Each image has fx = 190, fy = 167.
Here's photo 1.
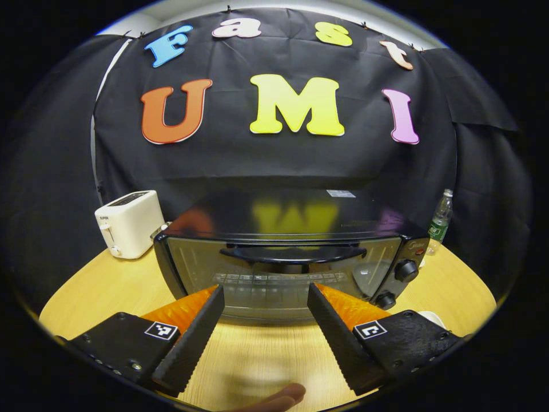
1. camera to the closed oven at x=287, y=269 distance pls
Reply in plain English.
That's 0.130 metres.
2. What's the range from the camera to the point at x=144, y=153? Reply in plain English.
Roughly 0.519 metres from the viewpoint.
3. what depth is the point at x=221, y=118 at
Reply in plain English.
Maybe 0.512 metres.
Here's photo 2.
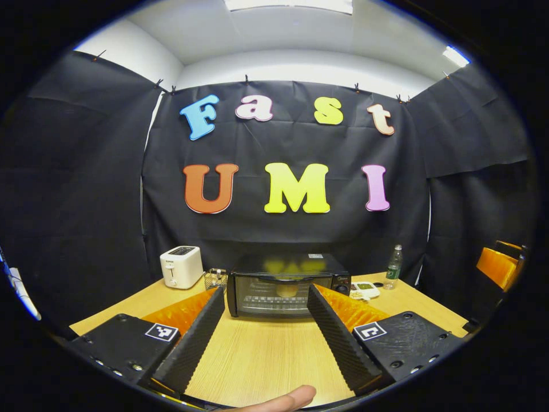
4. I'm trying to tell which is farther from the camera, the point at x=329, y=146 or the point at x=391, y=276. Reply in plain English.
The point at x=329, y=146 lies farther out.
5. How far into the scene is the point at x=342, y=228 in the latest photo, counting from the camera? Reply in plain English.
About 0.850 metres.
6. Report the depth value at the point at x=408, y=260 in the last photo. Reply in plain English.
Its depth is about 0.811 metres.
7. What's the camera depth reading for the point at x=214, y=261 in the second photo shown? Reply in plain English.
About 0.850 metres from the camera.
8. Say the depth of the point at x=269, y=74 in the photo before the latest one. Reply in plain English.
0.467 metres, roughly.
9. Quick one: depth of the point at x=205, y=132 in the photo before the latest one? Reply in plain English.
The camera is 0.521 metres from the point at x=205, y=132 in the photo before the latest one.
